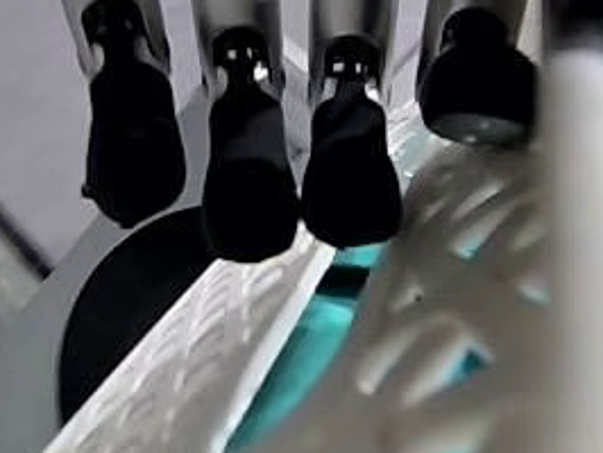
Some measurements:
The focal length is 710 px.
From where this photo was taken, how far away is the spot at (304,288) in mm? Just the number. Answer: 135
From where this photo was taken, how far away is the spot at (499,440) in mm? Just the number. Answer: 63
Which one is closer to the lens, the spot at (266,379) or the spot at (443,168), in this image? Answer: spot at (443,168)
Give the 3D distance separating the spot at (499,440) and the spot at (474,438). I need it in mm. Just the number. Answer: 3
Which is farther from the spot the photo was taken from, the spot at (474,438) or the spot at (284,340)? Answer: spot at (284,340)
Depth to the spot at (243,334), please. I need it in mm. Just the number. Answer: 143
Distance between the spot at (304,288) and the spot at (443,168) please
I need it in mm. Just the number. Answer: 41
